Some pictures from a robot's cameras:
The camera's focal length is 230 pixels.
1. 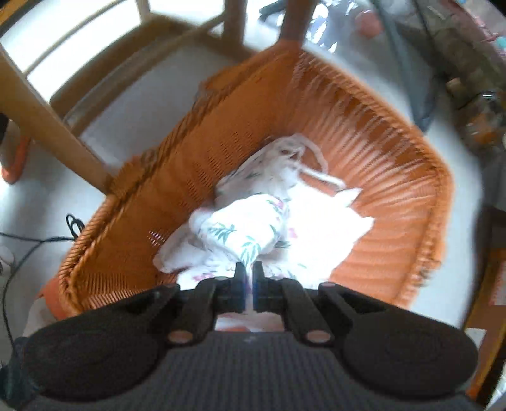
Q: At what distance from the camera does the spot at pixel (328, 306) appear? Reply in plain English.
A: 7.3 centimetres.
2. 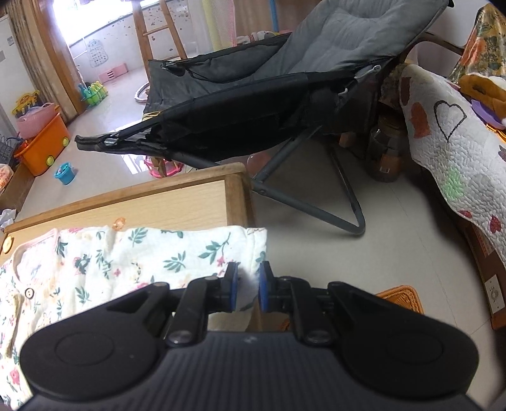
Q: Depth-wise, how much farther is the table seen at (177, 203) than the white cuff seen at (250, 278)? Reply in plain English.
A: Looks like 9.6 centimetres.
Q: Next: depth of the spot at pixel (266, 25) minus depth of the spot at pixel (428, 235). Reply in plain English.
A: 98.2 centimetres behind.
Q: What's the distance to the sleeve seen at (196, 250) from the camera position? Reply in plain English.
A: Roughly 19.6 centimetres.
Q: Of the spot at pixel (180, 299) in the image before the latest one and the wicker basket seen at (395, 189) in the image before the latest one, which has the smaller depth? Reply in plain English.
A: Looks like the spot at pixel (180, 299) in the image before the latest one.
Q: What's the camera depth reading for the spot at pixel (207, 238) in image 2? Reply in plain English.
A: That's 20.1 centimetres.
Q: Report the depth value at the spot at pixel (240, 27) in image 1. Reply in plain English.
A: 34.7 centimetres, roughly.
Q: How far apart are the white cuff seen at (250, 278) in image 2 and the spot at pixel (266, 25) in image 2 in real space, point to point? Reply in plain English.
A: ~225.2 centimetres
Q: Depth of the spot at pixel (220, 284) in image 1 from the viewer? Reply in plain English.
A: It's about 9.4 centimetres away.
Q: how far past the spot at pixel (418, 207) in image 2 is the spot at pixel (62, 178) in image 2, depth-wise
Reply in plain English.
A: Just about 40.2 centimetres.
